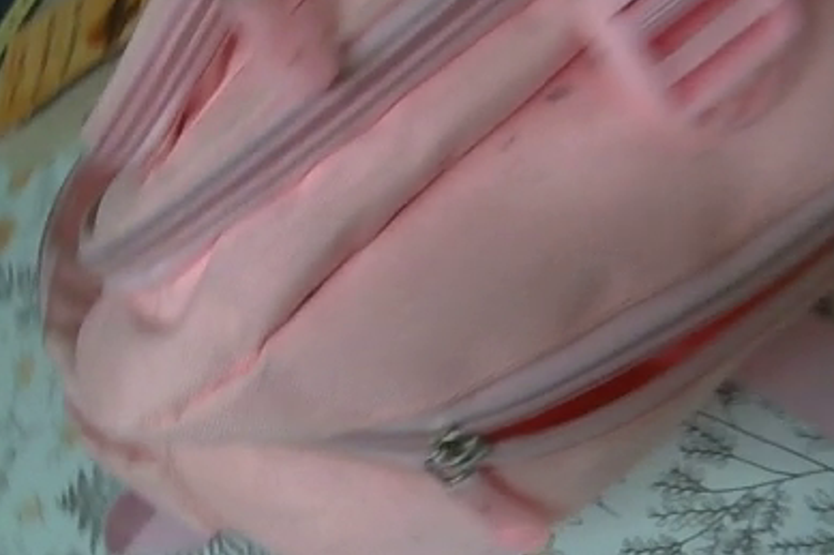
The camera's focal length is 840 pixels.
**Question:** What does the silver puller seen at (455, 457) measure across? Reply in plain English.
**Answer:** Measured across, the silver puller seen at (455, 457) comes to 1.1 centimeters.

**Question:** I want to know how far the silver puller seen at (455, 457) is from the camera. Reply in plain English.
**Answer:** The estimated depth of the silver puller seen at (455, 457) from the camera is 17.9 centimeters.

